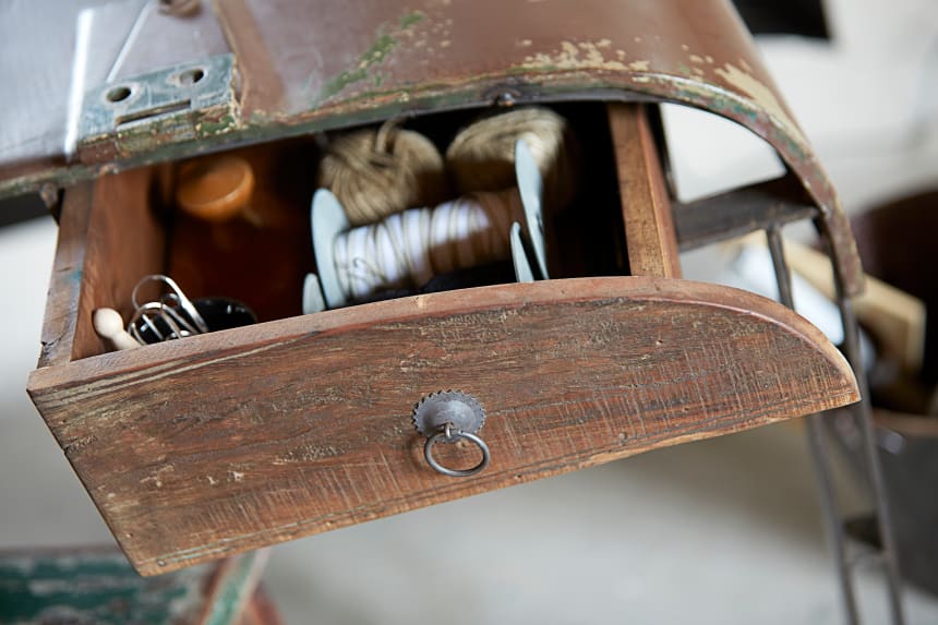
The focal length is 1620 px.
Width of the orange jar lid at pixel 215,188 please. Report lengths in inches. Around 2 inches.
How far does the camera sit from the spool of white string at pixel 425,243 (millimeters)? Around 838 millimeters.
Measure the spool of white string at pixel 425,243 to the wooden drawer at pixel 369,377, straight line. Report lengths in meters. Around 0.13 meters.
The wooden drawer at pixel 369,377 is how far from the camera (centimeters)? Around 73 centimeters.
